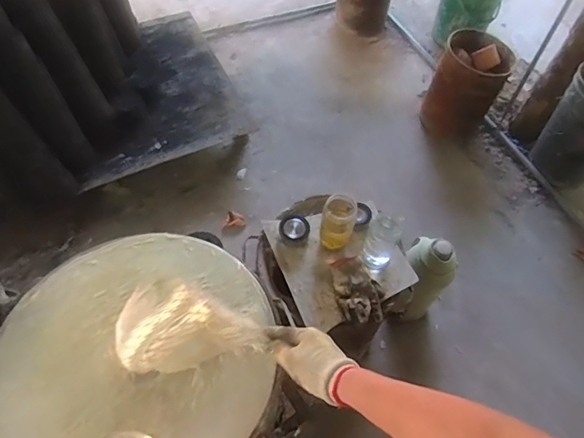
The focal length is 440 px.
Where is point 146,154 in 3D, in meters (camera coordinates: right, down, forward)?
(-0.540, -0.242, 1.727)

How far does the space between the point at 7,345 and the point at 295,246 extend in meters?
0.61

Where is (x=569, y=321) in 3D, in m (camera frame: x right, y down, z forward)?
(1.041, 0.385, 1.549)

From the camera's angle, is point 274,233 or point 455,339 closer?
point 274,233

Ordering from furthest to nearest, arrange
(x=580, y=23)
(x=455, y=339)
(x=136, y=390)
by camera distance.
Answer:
(x=580, y=23), (x=455, y=339), (x=136, y=390)

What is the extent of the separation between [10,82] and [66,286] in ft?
2.74

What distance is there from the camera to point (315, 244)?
1105 mm

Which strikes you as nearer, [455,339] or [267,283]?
[267,283]

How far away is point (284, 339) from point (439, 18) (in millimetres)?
2354

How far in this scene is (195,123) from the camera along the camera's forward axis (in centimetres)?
181.6

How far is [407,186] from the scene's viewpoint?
6.096ft

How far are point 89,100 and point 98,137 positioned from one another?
0.425 ft

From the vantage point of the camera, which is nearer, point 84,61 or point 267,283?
point 267,283

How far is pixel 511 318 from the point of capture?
155.7cm

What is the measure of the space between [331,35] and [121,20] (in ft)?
3.52

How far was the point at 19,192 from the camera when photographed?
1533mm

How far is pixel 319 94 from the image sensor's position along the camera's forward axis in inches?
84.41

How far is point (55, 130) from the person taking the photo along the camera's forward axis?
148.8 cm

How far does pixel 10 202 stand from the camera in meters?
1.54

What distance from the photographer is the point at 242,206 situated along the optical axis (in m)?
1.75

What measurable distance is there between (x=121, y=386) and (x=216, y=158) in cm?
138.2

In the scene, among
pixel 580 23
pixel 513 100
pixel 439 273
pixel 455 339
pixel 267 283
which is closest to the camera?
pixel 267 283

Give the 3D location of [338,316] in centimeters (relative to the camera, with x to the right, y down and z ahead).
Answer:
(11.0, 22.3, 100.6)
